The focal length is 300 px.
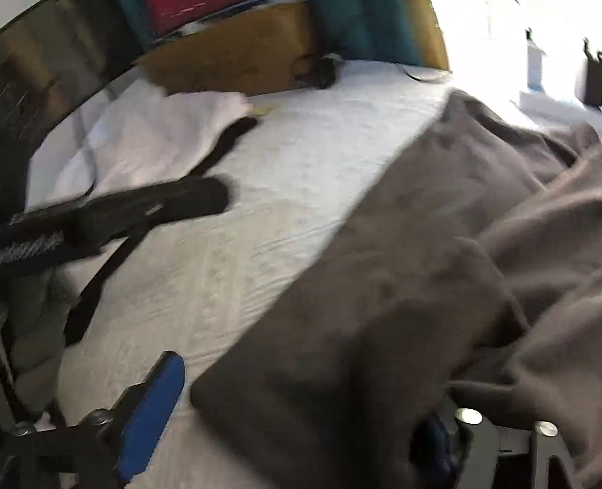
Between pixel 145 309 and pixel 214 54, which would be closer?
pixel 145 309

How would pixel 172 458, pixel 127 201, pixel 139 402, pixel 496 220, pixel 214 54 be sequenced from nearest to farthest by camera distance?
pixel 139 402 < pixel 127 201 < pixel 172 458 < pixel 496 220 < pixel 214 54

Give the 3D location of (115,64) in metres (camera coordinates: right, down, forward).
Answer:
(-0.331, -0.349, 0.396)

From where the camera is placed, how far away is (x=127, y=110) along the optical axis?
1.097 ft

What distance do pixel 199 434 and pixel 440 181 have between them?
21.0 centimetres

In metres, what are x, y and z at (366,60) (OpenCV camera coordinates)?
(0.110, -0.305, 0.413)

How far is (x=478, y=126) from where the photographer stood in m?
0.216

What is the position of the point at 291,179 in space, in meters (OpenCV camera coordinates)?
(-0.008, -0.054, 0.244)

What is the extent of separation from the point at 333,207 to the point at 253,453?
0.164m

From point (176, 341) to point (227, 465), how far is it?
0.087 m

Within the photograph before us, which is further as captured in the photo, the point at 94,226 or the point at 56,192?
the point at 56,192

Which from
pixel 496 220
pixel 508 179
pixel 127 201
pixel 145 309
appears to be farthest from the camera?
pixel 145 309

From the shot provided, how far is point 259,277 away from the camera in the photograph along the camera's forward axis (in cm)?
18.7

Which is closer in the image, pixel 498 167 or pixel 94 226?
pixel 94 226

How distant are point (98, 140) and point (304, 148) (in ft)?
0.930

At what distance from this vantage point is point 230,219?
23.1 centimetres

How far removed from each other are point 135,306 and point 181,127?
0.719 ft

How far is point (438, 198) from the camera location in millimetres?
169

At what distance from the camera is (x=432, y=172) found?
0.623ft

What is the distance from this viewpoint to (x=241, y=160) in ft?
0.936

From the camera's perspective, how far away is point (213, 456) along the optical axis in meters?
0.116

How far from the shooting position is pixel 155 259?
226mm

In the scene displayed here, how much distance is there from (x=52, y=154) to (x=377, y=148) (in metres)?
0.496
